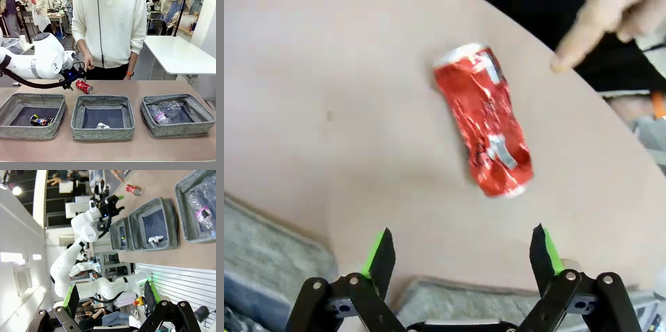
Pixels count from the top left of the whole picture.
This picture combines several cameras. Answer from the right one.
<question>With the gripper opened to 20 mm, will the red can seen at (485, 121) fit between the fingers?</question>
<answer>No.</answer>
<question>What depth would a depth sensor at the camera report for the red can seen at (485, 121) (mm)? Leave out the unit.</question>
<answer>200</answer>
